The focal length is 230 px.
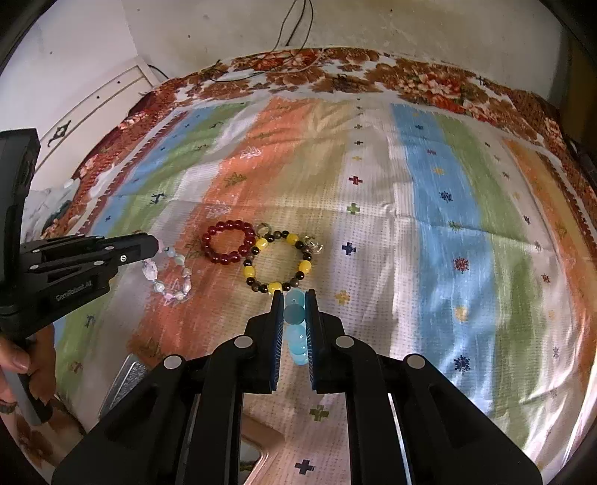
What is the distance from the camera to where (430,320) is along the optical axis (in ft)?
0.656

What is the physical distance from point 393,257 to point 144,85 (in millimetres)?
1345

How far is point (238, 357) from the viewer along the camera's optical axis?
68mm

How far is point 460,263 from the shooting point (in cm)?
22.7

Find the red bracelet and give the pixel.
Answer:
(228, 242)

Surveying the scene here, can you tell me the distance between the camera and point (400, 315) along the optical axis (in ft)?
0.681

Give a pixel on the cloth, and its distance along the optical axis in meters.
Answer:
[448, 187], 0.295 meters

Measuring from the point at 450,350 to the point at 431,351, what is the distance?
2.3 cm

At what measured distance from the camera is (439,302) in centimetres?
20.8

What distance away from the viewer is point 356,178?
0.318 meters

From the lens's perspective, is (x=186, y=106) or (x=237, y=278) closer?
(x=237, y=278)

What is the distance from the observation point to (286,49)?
27.06 inches

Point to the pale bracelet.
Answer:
(170, 276)

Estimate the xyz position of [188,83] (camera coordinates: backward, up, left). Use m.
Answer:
(-0.745, 0.714, 0.486)

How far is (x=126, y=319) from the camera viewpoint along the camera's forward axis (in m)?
0.225

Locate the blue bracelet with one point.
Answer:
(297,328)

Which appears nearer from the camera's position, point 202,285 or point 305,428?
point 305,428

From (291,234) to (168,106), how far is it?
827mm

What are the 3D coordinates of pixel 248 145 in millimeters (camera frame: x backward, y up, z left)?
(-411, 192, 96)

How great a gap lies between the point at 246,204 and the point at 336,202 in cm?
12.6

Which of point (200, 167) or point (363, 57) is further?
point (363, 57)
